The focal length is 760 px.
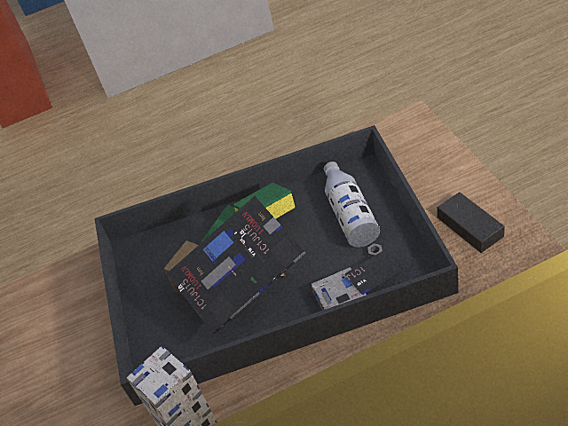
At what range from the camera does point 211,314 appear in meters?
1.34

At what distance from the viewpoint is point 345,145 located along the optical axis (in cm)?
157.8

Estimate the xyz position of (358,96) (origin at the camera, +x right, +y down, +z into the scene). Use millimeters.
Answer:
(271, -426, 2790)

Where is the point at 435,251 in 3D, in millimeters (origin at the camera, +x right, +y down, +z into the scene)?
(275, 70, 1388)

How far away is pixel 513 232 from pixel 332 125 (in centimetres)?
135.6

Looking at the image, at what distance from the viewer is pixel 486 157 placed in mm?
2481

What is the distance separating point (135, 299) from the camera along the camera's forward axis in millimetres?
1472

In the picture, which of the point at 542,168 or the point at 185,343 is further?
the point at 542,168

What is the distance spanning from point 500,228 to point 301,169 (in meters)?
0.43

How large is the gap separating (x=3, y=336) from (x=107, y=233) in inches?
11.09

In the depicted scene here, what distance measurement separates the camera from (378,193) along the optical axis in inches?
60.76

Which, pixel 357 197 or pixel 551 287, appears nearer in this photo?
pixel 551 287

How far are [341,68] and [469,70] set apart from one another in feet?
1.56

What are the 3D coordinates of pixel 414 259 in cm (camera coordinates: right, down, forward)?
(24.3, 8.7, 142.0)

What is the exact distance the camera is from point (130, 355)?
4.554ft

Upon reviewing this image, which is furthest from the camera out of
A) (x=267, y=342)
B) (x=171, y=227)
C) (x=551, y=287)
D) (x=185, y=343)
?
(x=171, y=227)

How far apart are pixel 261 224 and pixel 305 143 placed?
1.34 meters

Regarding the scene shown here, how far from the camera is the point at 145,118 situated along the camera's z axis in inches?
114.91

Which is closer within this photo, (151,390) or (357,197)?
(151,390)

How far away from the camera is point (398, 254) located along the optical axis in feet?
4.71

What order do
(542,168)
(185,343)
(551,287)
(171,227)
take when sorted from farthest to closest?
(542,168)
(171,227)
(185,343)
(551,287)

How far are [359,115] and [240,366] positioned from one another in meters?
1.56

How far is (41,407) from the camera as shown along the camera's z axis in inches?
53.20
